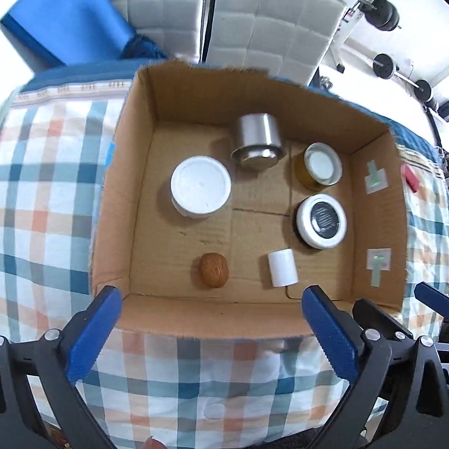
Pushing the gold tin at pixel (320,165) leftward: does that bring it nearer the image centre?
Answer: yes
From the camera's view, which of right or left makes the statement 'the white round jar at pixel (200,185) lies to the ___ of the black-and-white compact at pixel (320,221)' untrue?
Answer: right
If the camera pans left, does the black-and-white compact at pixel (320,221) leave the frame earlier or later than whatever is at the centre right now?
Answer: earlier
If this image loads line by line from the top down, which of the brown walnut at pixel (214,269) or the steel cup at pixel (257,140) appears on screen first?
Answer: the steel cup
Would the brown walnut at pixel (214,269) slide through a gap that the white round jar at pixel (200,185) only barely fits through?
Answer: yes
